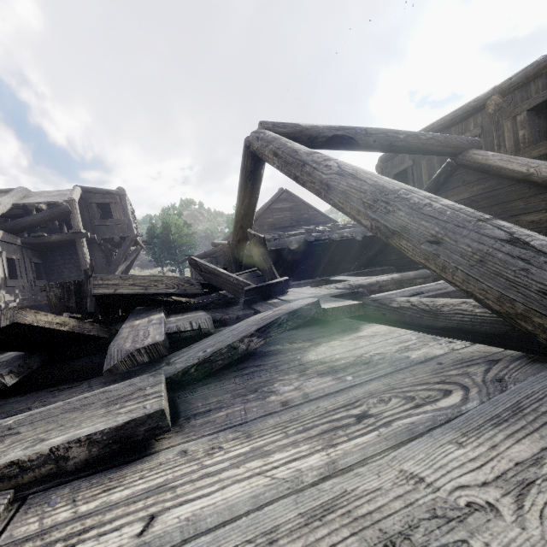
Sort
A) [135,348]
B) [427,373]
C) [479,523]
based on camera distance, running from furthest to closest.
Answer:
[135,348]
[427,373]
[479,523]

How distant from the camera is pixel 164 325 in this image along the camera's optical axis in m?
2.24

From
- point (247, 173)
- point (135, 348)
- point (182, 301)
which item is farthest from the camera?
point (247, 173)

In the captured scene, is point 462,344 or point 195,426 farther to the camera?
point 462,344

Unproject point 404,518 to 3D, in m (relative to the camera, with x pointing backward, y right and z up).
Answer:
(-0.60, 0.29, -0.54)

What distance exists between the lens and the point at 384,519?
0.61 meters

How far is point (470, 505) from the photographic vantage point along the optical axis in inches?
24.1

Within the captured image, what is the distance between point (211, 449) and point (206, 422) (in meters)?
0.19

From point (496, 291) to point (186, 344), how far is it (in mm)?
2062

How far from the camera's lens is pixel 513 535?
0.54 meters

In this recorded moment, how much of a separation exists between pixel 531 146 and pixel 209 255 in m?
21.6

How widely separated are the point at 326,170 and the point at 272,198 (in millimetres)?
17695

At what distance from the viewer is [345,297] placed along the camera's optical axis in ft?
9.88

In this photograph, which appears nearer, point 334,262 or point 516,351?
point 516,351

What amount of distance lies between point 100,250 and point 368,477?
19.5 m

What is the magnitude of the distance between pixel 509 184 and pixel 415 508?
22.3ft

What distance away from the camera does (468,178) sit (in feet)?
20.0

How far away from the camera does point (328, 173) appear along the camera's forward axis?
2660mm

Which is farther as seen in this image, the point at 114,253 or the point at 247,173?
the point at 114,253

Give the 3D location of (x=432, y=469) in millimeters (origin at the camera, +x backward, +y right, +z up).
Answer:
(-721, 418, -517)

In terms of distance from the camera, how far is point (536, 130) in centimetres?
709

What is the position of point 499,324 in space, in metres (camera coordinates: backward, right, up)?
(-1.63, 1.34, -0.30)

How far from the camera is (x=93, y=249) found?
15742mm
